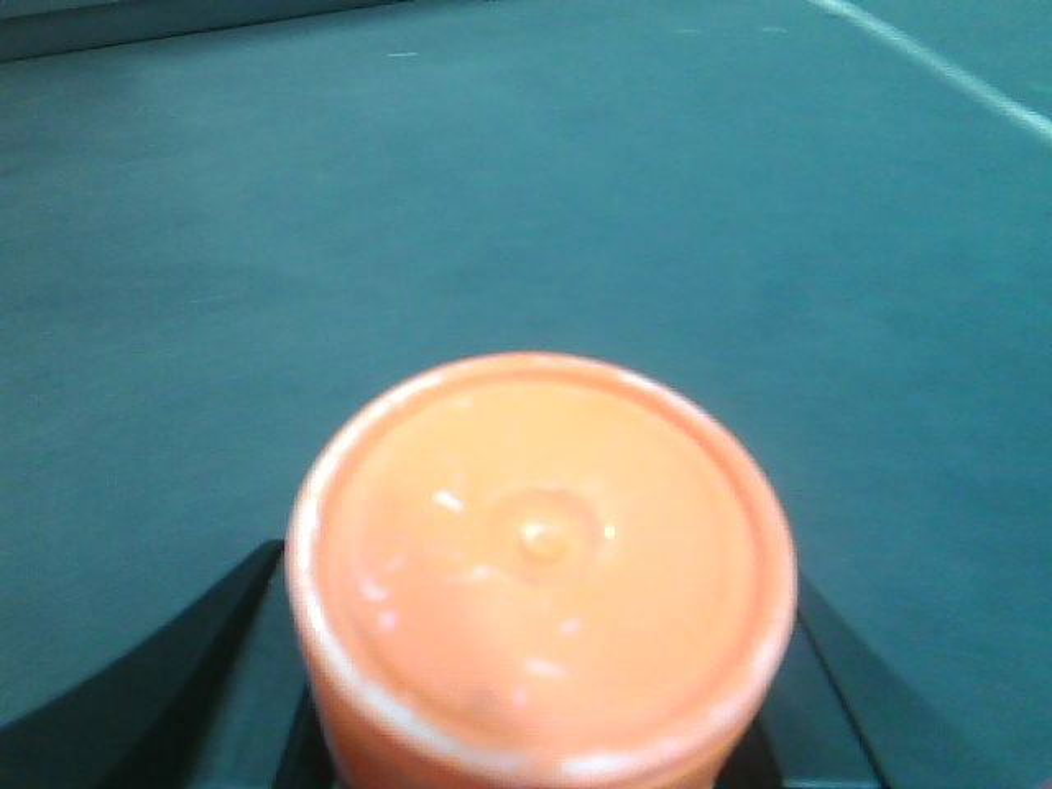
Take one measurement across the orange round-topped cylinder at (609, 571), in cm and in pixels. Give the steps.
Physical size ≈ 4.8 cm
Endpoints: (288, 571), (794, 571)
Size in pixels = 794 − 288 = 506 px
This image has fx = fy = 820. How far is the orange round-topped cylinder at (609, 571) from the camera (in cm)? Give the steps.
Distance from the camera = focal length × physical size ÷ size in pixels = 820 × 4.8 ÷ 506 = 7.8 cm
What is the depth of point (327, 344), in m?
0.52
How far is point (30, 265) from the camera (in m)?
0.58
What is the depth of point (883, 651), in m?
0.36
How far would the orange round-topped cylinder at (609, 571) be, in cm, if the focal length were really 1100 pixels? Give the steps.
Distance from the camera = focal length × physical size ÷ size in pixels = 1100 × 4.8 ÷ 506 = 10.4 cm
